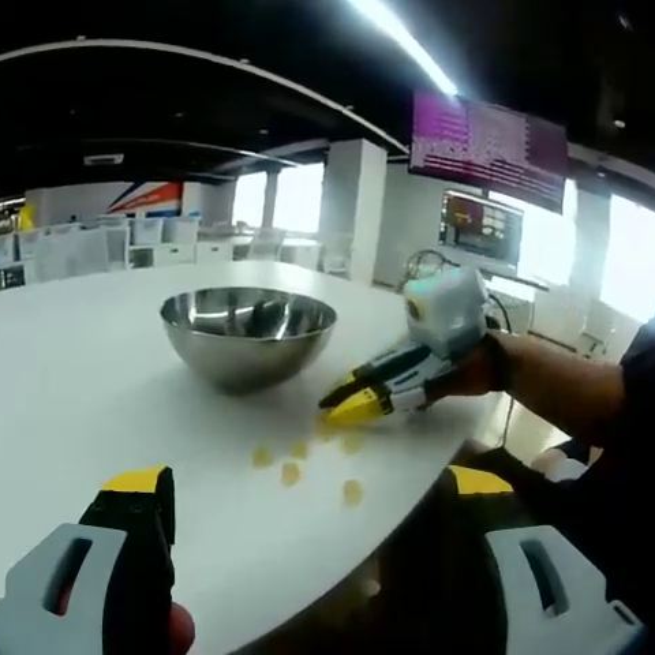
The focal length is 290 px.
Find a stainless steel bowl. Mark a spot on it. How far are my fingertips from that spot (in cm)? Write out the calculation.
Where the fingertips would meet: pixel (301, 444), depth: about 12.4 cm
Stainless steel bowl: pixel (239, 328), depth: about 35.7 cm
Ahead = object depth - fingertip depth = 35.7 - 12.4 = 23.3 cm
Right of the fingertips: about -8.2 cm
Down from the fingertips: about -5.6 cm
Total distance = sqrt(ahead^2 + right^2 + down^2) = sqrt(23.3^2 + (-8.2)^2 + (-5.6)^2) = 25.3 cm
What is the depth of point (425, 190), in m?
4.421
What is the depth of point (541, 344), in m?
0.244
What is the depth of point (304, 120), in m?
3.620
